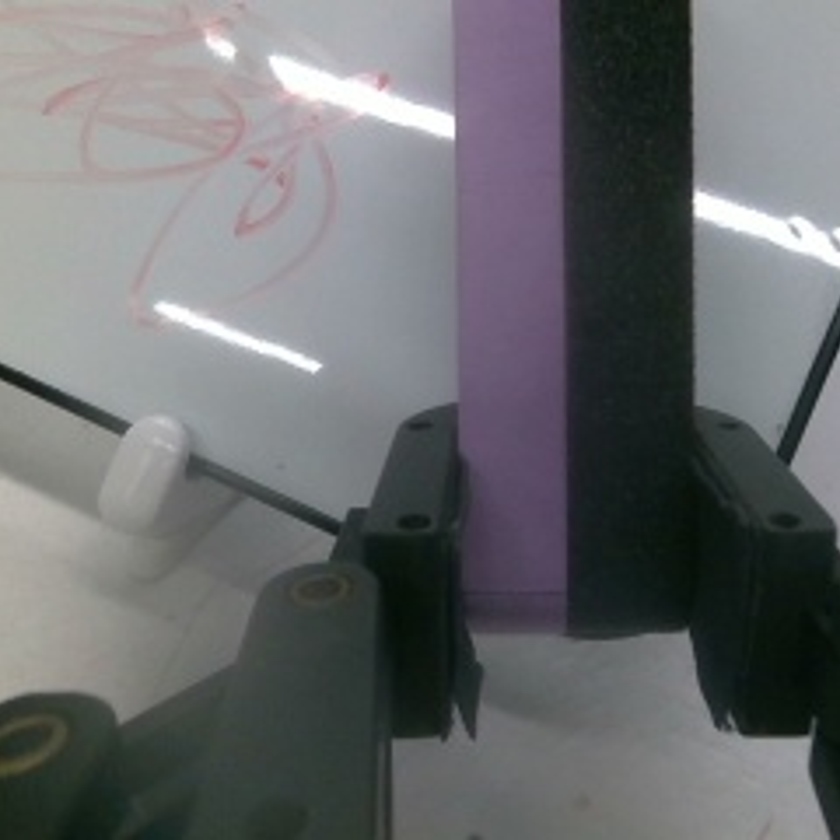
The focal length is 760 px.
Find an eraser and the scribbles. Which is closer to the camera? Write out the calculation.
Eraser: pixel (575, 316), depth ≈ 7.4 cm
Scribbles: pixel (92, 106), depth ≈ 14.6 cm
Depths: 7.4 < 14.6
Closer: eraser
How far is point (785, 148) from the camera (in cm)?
13.0
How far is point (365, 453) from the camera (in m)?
0.14
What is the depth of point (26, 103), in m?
0.15
